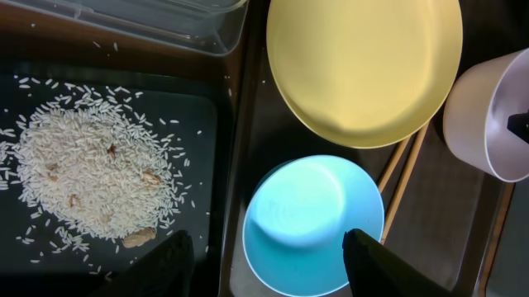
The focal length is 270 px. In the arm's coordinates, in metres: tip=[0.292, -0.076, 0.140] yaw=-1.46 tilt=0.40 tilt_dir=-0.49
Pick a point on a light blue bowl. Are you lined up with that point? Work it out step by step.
Light blue bowl: at (314, 215)
Where the gripper would land: (226, 166)
Offset right in the picture ≈ 0.085 m
Offset up in the picture ≈ -0.052 m
Picture right, in the arm's axes = (cos(yaw), sin(yaw)) = (cos(-1.46), sin(-1.46)) = (0.111, -0.994)
Picture up, in the arm's axes = (-sin(yaw), cos(yaw)) = (0.994, 0.111)
Move = offset right · picture right + offset up · picture up = 0.085 · (0.111, -0.994) + (-0.052) · (0.994, 0.111) = (-0.042, -0.090) m
Goal = tip + move = (0.292, -0.076) + (-0.042, -0.090) = (0.250, -0.166) m
Distance to move = √((-0.042)² + (-0.090)²) = 0.099 m
Lined up (within 0.02 m)? 0.099 ≥ 0.02, so no
